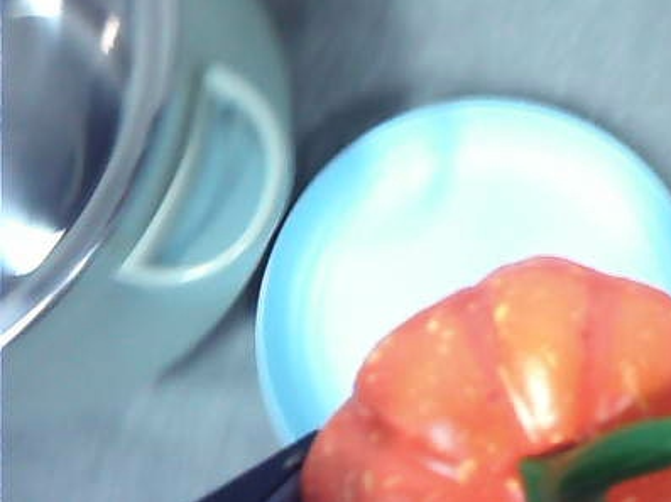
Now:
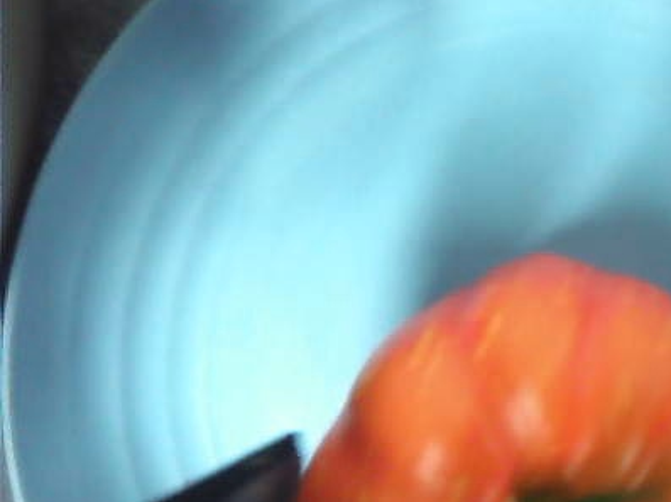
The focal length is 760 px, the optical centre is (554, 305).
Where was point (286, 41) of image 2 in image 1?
[386, 170]
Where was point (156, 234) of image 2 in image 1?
[321, 247]
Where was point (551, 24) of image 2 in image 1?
[496, 168]
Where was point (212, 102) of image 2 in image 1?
[353, 193]
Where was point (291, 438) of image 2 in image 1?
on the gripper
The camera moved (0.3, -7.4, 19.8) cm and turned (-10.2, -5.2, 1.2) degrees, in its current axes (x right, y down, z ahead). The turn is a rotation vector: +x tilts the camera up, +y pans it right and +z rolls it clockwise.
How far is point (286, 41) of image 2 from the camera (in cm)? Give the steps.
Match in image 1: (386, 170)
Lens distortion: small
With the camera's turn undone = (386, 170) rotated by (10.2, 5.2, -1.2) degrees = (447, 31)
Disparity in x = 447 − 286 = 161 px
Pixels from centre = 447 − 554 = -107 px
Depth = (focal length × move right − pixels from centre × move ahead) ÷ disparity = (760 × 0.3 − (-107) × 19.8) ÷ 161 = (228 − (-2118.6)) ÷ 161 = 2346.6 ÷ 161 = 14.6 cm
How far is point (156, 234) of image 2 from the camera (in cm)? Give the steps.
Match in image 1: (321, 247)
Lens distortion: small
With the camera's turn undone = (321, 247) rotated by (10.2, 5.2, -1.2) degrees = (387, 115)
Disparity in x = 387 − 156 = 231 px
Pixels from centre = 387 − 554 = -167 px
Depth = (focal length × move right − pixels from centre × move ahead) ÷ disparity = (760 × 0.3 − (-167) × 19.8) ÷ 231 = (228 − (-3306.6)) ÷ 231 = 3534.6 ÷ 231 = 15.3 cm
